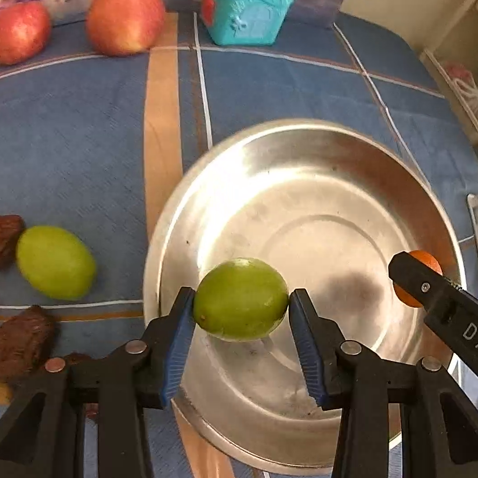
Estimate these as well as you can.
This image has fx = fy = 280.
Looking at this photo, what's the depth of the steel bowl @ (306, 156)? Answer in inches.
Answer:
I'd estimate 7.5 inches.
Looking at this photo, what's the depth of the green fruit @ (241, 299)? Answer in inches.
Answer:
I'd estimate 4.0 inches.
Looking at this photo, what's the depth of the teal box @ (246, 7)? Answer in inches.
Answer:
I'd estimate 7.8 inches.
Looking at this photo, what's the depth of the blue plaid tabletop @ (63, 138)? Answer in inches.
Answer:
I'd estimate 6.6 inches.
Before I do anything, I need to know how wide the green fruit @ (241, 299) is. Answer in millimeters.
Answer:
Approximately 38 millimeters.
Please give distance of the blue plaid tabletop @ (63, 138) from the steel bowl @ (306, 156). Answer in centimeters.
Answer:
That's roughly 17.9 centimeters.
